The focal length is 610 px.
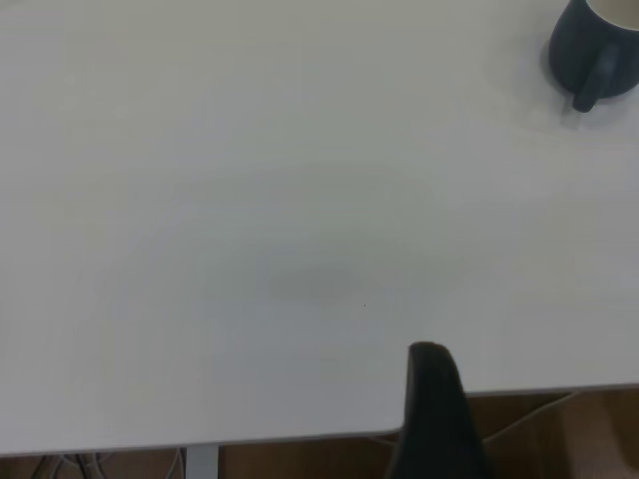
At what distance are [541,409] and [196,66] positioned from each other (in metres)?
1.063

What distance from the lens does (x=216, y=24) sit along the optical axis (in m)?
0.613

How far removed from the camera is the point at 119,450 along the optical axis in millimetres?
451

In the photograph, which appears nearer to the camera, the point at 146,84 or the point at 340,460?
the point at 146,84

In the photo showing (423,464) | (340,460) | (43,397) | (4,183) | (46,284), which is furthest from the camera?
(340,460)

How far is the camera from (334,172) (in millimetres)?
541

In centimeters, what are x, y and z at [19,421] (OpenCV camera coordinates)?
(-22.5, 12.9, 45.4)

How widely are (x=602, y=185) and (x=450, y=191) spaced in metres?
0.131

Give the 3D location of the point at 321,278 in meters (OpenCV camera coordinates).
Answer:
(-0.004, 0.026, 0.499)

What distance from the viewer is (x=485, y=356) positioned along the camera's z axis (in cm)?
47.2

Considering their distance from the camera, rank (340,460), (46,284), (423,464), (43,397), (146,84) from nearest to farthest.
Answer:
1. (423,464)
2. (43,397)
3. (46,284)
4. (146,84)
5. (340,460)

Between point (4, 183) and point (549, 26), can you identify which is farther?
point (549, 26)

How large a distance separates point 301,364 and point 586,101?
0.331 meters

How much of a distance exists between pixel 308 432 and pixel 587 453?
1041 mm

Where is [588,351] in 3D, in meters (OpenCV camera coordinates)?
(0.201, 0.081, 0.474)

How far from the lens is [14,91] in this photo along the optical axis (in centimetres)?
57.9

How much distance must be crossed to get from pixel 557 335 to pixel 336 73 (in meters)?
0.310

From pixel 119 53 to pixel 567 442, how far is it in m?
1.154

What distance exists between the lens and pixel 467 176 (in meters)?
0.539

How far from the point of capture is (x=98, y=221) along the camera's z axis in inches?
20.53

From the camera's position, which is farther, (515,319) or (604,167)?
(604,167)

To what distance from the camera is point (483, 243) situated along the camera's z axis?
51.2 cm

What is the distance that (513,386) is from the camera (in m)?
0.464
